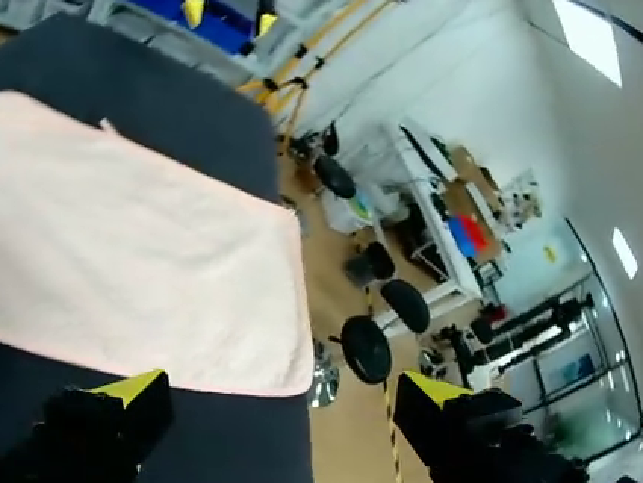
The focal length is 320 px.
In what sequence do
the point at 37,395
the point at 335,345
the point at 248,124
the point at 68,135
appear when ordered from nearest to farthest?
the point at 37,395 < the point at 68,135 < the point at 248,124 < the point at 335,345

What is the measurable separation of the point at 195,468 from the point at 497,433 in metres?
0.312

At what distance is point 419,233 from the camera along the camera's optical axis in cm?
279.9

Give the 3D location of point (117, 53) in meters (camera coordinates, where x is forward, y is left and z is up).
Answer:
(0.520, 0.442, 0.443)

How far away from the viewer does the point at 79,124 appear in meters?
0.353

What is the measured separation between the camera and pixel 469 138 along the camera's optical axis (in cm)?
257.3

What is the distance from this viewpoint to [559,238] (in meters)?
3.519

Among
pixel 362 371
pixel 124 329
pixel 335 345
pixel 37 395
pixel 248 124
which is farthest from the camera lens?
pixel 335 345

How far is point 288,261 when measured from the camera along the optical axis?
1.731ft

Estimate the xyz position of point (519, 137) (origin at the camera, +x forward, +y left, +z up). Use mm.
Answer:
(2574, -1958, 1051)

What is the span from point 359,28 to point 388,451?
2.555 m

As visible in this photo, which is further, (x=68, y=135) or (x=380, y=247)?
(x=380, y=247)

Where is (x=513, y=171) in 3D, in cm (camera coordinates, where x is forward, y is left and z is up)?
(290.5, -205.8, 77.3)

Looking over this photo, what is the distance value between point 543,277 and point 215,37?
4.573 m

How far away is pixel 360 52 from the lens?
1.941 metres

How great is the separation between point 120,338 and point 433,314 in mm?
1729

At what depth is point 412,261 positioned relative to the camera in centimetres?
280.7

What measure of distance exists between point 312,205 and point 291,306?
170.8cm

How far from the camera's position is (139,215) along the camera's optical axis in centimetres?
35.5

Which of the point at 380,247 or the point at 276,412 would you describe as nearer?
the point at 276,412

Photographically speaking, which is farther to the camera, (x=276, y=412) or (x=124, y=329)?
(x=276, y=412)

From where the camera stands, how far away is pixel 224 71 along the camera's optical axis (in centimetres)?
177.6

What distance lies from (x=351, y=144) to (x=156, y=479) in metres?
2.556
